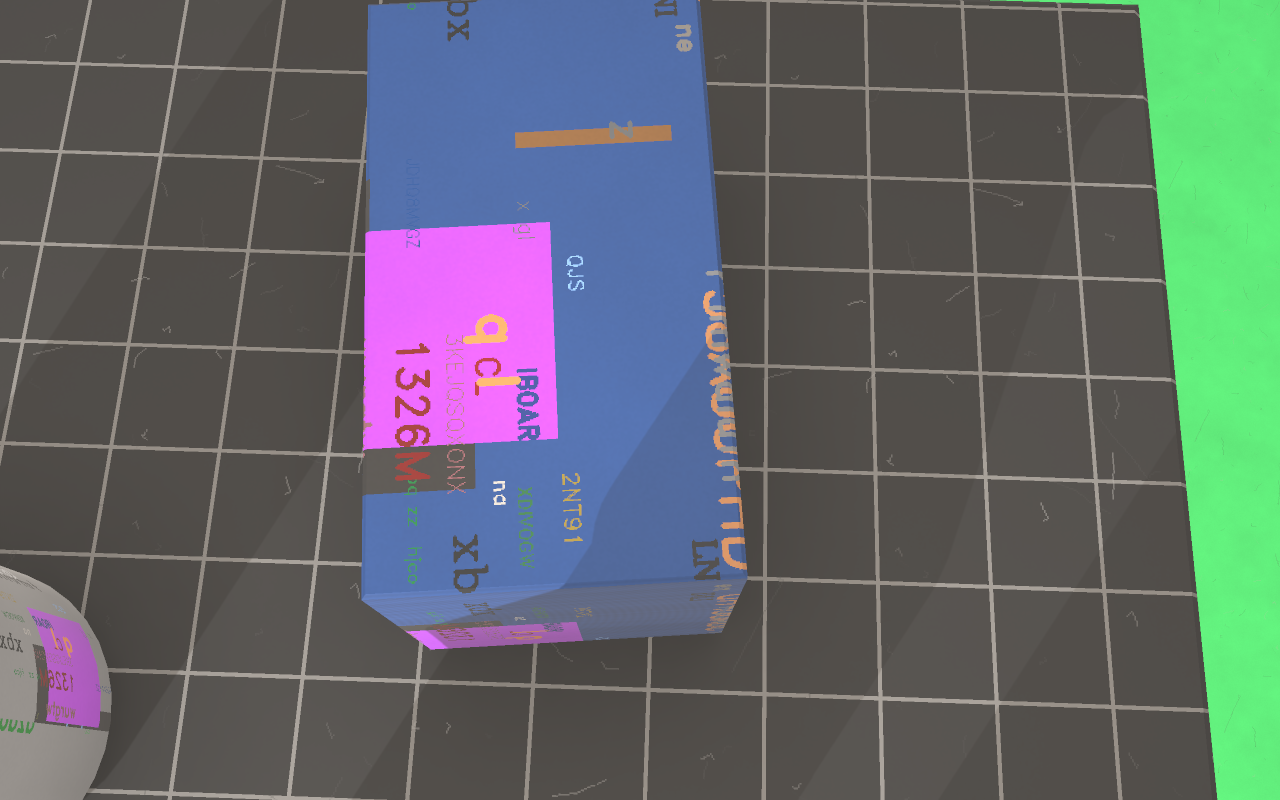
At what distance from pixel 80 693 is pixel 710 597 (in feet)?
0.42

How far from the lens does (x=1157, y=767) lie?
0.870 ft

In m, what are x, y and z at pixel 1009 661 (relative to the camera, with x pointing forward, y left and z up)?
(0.272, -0.080, -0.057)

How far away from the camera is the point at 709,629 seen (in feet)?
0.87

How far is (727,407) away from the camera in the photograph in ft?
0.70

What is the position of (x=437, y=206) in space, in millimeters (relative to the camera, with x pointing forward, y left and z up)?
(225, 36, 35)

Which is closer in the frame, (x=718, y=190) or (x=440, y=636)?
(x=440, y=636)

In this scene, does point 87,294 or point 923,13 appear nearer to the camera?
point 87,294

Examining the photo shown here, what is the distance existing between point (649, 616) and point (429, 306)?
0.07 meters

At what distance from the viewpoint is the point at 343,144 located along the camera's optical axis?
31.1cm

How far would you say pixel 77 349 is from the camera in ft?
0.96

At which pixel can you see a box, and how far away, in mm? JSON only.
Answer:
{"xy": [545, 326], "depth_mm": 218}

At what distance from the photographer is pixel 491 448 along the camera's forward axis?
21.1 cm

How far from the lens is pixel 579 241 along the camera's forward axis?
0.731ft

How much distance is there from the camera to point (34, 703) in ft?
0.75

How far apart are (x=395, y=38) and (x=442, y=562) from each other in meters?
0.10

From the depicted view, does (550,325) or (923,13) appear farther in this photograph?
(923,13)
